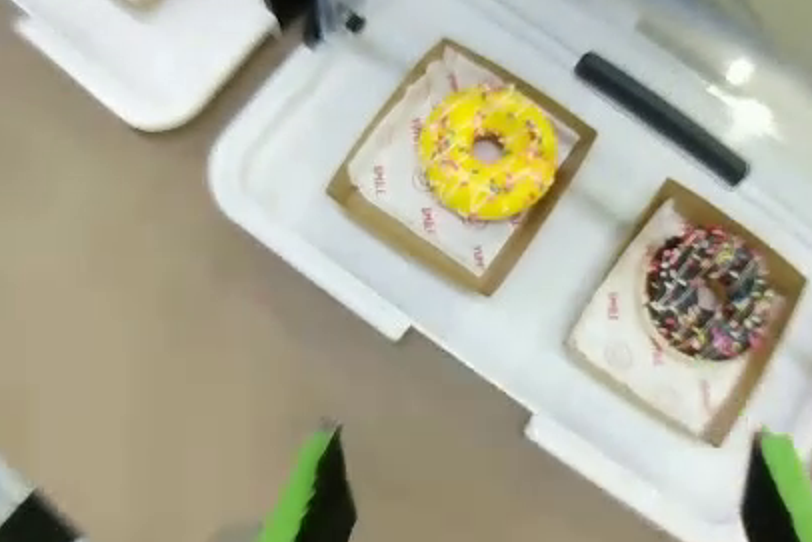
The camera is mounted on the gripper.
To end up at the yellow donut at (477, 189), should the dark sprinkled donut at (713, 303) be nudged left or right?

left

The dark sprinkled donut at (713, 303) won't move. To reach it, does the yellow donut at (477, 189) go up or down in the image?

down

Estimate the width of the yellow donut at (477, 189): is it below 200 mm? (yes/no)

yes

